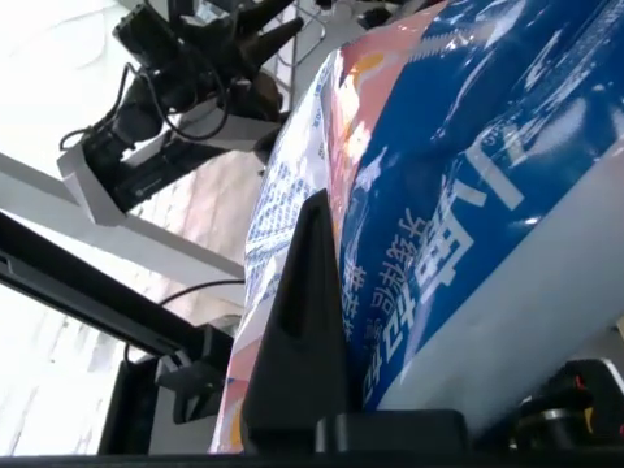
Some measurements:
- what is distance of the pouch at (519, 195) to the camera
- ~54 mm.
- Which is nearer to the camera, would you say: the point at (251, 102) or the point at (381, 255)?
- The point at (381, 255).
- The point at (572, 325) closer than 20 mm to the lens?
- No.
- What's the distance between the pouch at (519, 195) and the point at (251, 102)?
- ~503 mm.
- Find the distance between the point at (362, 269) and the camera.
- ~74 mm.
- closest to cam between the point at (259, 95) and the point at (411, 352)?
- The point at (411, 352).
